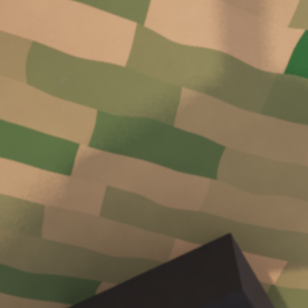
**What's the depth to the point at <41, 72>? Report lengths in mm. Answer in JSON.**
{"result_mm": 147}

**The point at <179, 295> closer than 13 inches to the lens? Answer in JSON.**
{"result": true}

